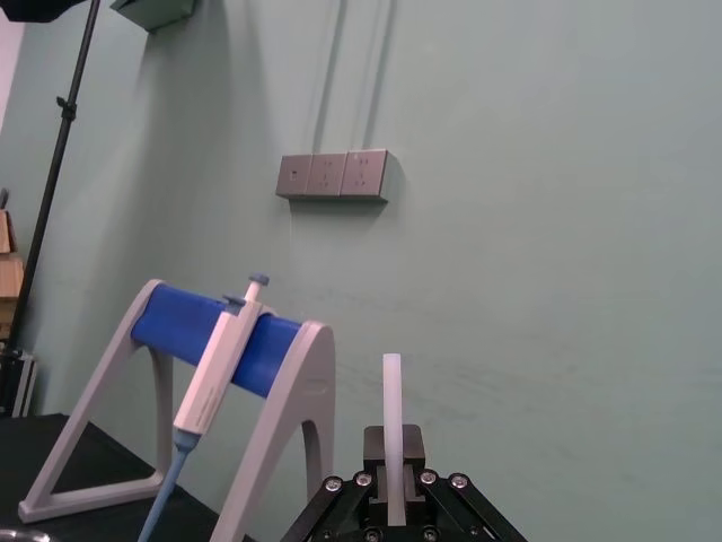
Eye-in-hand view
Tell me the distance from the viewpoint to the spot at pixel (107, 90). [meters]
1.553 meters
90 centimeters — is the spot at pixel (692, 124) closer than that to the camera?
Yes
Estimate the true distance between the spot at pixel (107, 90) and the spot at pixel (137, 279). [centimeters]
77.0 centimeters
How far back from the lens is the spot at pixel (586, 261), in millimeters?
624 millimeters
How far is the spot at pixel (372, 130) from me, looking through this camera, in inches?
34.3 inches
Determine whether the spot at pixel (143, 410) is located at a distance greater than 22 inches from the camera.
Yes
